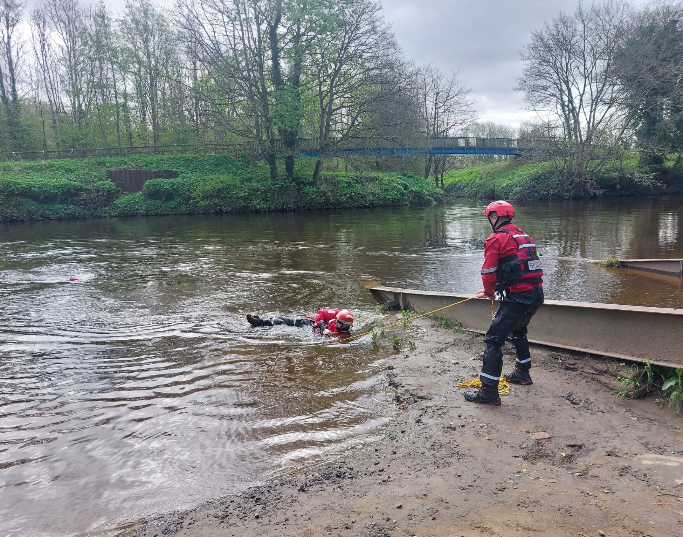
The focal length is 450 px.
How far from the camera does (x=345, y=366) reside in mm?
5766

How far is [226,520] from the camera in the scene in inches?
114

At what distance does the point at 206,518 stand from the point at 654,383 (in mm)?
4150

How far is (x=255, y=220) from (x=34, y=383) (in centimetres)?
2183

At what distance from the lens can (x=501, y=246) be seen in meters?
4.53

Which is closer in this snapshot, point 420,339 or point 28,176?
point 420,339

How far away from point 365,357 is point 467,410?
6.63ft

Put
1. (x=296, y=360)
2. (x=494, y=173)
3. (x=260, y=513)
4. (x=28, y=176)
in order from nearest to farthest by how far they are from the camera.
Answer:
(x=260, y=513) → (x=296, y=360) → (x=28, y=176) → (x=494, y=173)

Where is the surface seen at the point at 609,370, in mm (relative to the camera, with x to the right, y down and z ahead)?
(2816, 1075, 4688)

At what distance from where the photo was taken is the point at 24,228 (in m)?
24.0

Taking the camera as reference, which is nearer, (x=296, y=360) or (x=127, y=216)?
(x=296, y=360)

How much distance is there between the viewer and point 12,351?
6.60m

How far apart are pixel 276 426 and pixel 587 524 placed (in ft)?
8.63

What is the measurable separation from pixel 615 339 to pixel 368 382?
2.74 metres

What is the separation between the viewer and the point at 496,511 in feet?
9.10

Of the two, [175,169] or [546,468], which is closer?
[546,468]

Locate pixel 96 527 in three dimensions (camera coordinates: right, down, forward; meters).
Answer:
(-1.64, 1.74, 2.99)

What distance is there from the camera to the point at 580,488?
9.81 ft

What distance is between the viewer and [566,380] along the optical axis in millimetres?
4730

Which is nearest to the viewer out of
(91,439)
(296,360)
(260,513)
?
(260,513)

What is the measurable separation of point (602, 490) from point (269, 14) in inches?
1269

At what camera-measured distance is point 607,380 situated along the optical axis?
4578 millimetres

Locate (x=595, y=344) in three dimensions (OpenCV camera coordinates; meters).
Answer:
(2.86, 0.86, 5.02)
